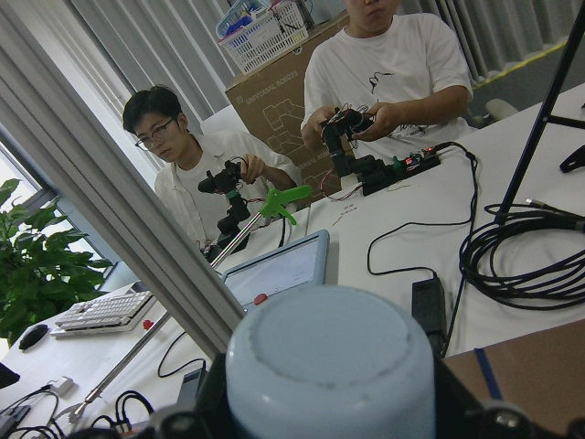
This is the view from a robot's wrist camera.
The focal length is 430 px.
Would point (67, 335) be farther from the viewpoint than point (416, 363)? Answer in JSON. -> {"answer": true}
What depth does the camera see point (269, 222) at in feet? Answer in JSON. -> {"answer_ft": 4.1}
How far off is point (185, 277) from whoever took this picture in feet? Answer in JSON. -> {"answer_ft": 1.4}
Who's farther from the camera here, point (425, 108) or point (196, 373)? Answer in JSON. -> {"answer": "point (425, 108)"}
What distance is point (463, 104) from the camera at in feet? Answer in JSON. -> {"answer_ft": 4.5}
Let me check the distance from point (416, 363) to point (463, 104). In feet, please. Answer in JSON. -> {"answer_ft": 4.6}
